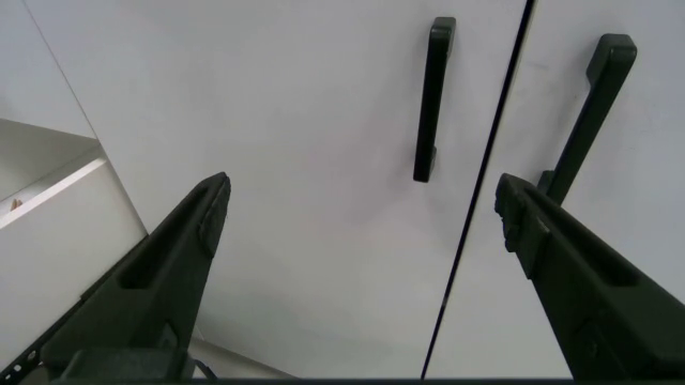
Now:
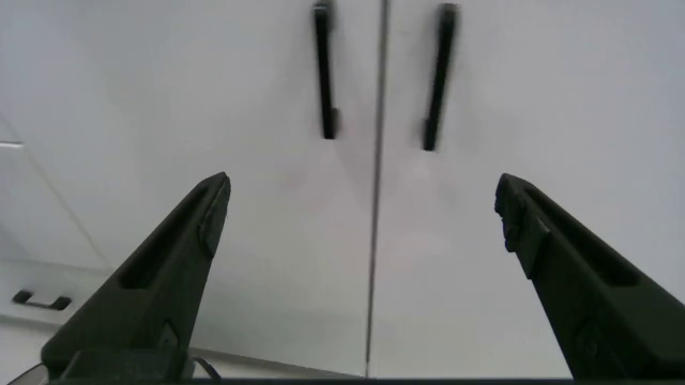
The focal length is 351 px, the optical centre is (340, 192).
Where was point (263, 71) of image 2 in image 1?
[354, 97]
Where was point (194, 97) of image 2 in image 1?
[271, 118]
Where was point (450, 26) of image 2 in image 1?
[619, 67]
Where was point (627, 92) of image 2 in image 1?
out of view
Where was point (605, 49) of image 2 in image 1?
out of view
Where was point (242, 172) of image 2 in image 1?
[312, 201]
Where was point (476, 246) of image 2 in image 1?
hidden
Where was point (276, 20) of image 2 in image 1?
[380, 41]
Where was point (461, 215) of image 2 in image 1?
hidden
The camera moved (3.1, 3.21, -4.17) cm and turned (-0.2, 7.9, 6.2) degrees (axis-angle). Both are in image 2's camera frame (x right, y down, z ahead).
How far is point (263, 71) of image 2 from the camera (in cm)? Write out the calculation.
Match in image 1: (354, 97)
Lens distortion: small
Without the rotation = (354, 97) rotated by (0.2, -7.9, -6.2) degrees = (295, 97)
Parallax in x = 295 − 263 = 32 px
Pixels from centre = 295 − 340 = -45 px
Depth = (focal length × move right − pixels from centre × move ahead) / parallax = (351 × 3.1 − (-45) × (-4.17)) / 32 = (1088.1 − 187.65) / 32 = 900.45 / 32 = 28.1 cm
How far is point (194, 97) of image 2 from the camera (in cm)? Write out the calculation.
Match in image 1: (271, 118)
Lens distortion: small
Without the rotation = (271, 118) rotated by (0.2, -7.9, -6.2) degrees = (211, 125)
Parallax in y = 125 − 97 = 28 px
Pixels from centre = 125 − 192 = -67 px
Depth = (focal length × move down − pixels from centre × move ahead) / parallax = (351 × 3.21 − (-67) × (-4.17)) / 28 = (1126.71 − 279.39) / 28 = 847.32 / 28 = 30.3 cm
